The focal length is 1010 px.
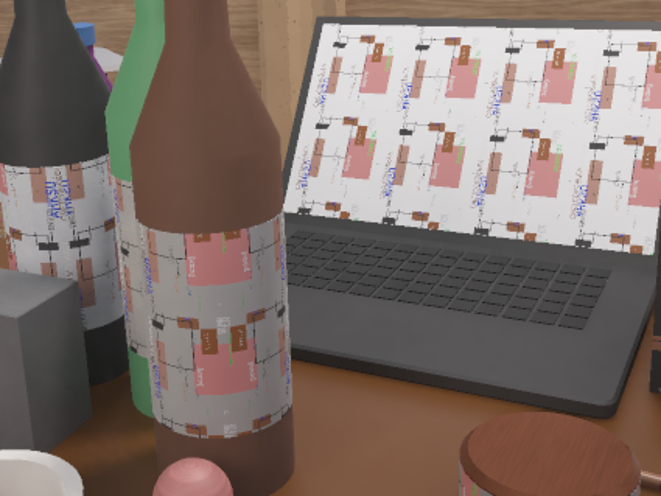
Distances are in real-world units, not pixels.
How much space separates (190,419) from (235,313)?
0.207 ft

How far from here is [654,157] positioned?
808 millimetres

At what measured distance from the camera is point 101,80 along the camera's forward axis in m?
0.616

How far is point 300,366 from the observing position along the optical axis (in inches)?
26.56

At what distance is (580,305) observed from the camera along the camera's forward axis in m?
0.726

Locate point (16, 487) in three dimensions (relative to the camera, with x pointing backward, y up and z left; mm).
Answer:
(-535, -128, 167)

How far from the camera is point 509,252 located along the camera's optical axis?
32.55 inches

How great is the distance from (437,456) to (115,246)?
0.238 meters

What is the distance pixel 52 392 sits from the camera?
1.882 ft

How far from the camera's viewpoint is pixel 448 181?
0.863m

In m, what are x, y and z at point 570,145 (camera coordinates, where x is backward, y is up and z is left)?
(-0.834, 0.084, -0.194)

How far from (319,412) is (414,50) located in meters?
0.407

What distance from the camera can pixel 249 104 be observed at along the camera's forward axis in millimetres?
478
